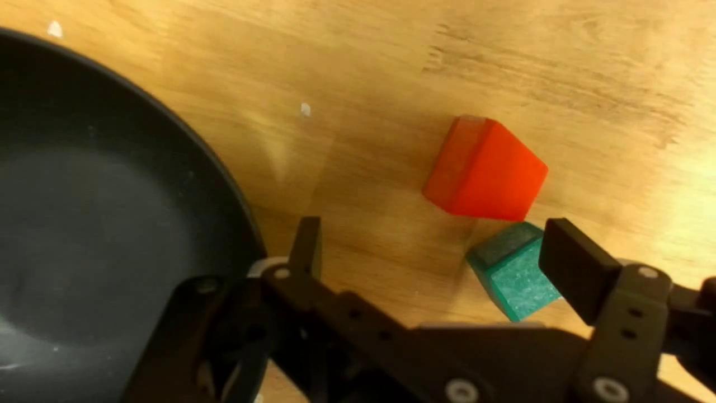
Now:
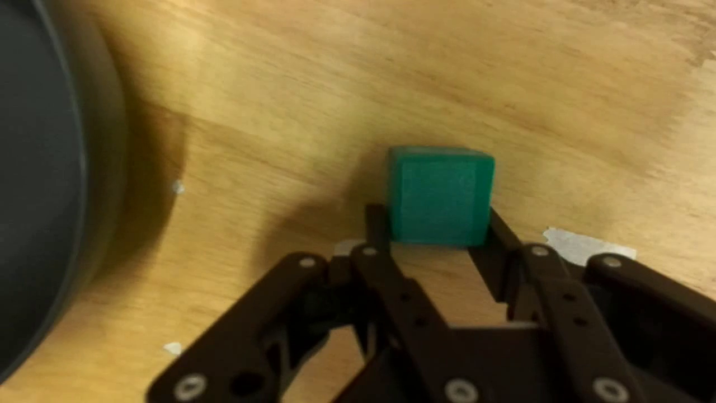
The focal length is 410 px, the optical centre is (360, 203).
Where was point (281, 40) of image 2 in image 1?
[348, 146]
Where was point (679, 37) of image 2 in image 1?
[648, 129]
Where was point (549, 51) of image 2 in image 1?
[554, 144]
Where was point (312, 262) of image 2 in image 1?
on the gripper
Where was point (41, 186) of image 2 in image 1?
[147, 274]
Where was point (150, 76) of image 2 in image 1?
[241, 179]
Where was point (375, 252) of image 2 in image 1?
on the gripper
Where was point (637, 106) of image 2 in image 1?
[620, 180]
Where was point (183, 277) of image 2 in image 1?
hidden
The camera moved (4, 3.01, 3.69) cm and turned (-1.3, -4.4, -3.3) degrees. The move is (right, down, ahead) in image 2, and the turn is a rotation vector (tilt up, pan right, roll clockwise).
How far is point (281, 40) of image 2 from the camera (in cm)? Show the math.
Same point in image 1: (348, 146)
Lens distortion: small
Corrected for the turn = (348, 146) rotated by (1.3, 4.4, 3.3) degrees = (383, 137)
Shift in x = 383 - 281 = 102 px
Pixels from centre = 383 - 360 = 23 px
Depth = (focal length * move right - pixels from centre * move ahead) / shift = (410 * 4 - 23 * 3.69) / 102 = (1640 - 84.87) / 102 = 1555.13 / 102 = 15.2 cm
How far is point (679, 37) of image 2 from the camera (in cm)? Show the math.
Same point in image 1: (648, 129)
Lens distortion: small
Corrected for the turn = (648, 129) rotated by (1.3, 4.4, 3.3) degrees = (704, 133)
Shift in y = 133 - 37 = 96 px
Pixels from centre = 133 - 203 = -70 px
Depth = (focal length * move down - pixels from centre * move ahead) / shift = (410 * 3.01 - (-70) * 3.69) / 96 = (1234.1 - (-258.3)) / 96 = 1492.4 / 96 = 15.5 cm
